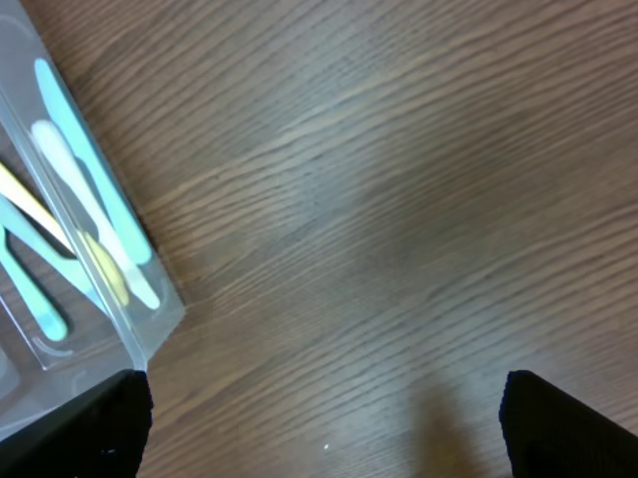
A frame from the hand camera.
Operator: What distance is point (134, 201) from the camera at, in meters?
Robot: 0.367
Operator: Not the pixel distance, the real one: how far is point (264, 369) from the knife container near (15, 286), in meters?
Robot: 0.234
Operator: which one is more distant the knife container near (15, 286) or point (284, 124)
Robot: knife container near (15, 286)
